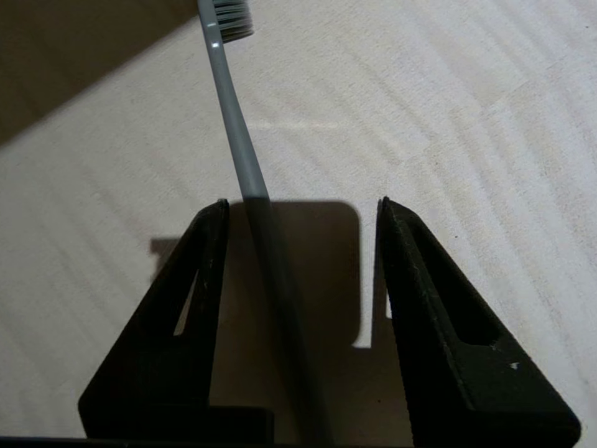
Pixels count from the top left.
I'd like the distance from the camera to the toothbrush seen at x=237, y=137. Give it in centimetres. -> 13.1
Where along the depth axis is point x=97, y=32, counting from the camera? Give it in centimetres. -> 13.1
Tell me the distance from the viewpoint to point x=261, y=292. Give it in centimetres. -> 12.9
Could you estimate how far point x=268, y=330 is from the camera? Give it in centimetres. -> 12.9
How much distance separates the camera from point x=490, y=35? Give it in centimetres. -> 13.3
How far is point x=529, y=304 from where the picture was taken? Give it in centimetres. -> 13.1
